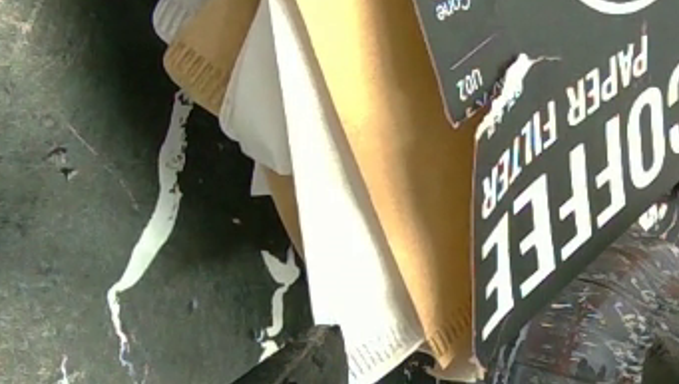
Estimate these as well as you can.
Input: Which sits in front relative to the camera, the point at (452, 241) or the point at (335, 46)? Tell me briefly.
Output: The point at (335, 46) is the nearer one.
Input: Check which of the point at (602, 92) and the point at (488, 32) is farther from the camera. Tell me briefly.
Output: Probably the point at (602, 92).
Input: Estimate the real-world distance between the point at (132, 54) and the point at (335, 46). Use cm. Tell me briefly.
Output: Looks like 4.9 centimeters.
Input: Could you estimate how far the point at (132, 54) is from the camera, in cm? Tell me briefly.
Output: That's 17.8 centimeters.
